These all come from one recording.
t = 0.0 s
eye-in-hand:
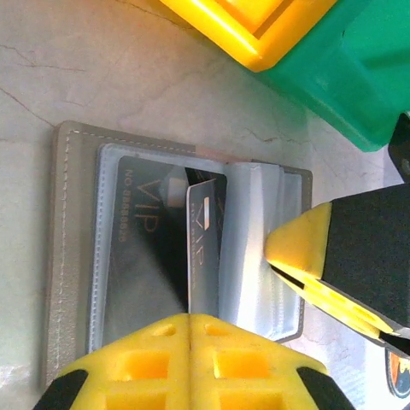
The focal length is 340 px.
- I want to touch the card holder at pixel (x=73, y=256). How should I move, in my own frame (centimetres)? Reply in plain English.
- Go 3.7 centimeters to the left, 1.1 centimeters up and 2.2 centimeters forward.
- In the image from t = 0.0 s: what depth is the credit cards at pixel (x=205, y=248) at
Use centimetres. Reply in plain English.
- Roughly 13.8 centimeters.
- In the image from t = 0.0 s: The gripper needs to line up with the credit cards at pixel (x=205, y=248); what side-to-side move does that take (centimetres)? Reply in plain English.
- My estimate is 0.7 centimeters to the right.
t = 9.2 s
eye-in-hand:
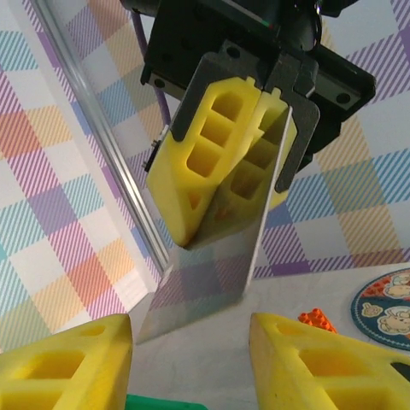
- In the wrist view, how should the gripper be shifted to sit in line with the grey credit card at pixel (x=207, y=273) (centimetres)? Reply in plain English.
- You'd go 0.5 centimeters to the right and 1.6 centimeters up.
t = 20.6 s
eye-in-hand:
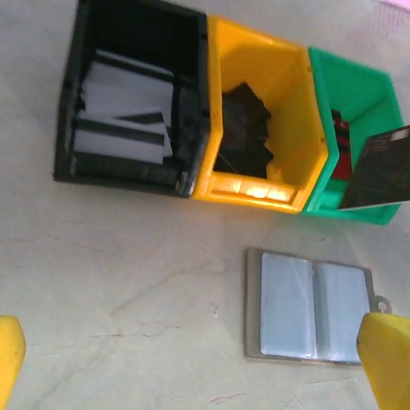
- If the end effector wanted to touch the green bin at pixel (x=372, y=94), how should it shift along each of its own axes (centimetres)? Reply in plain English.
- 22.5 centimeters to the right, 1.7 centimeters up and 35.4 centimeters forward.
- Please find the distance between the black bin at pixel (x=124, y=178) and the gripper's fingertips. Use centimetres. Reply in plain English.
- The black bin at pixel (x=124, y=178) is 20.9 centimeters away.
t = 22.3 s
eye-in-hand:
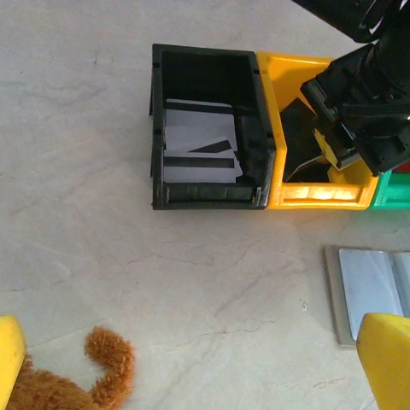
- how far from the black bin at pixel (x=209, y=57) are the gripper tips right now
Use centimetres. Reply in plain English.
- About 34.9 centimeters from the black bin at pixel (x=209, y=57).
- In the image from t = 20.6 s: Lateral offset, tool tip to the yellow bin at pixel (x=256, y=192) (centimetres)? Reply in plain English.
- 6.6 centimeters to the right or so.
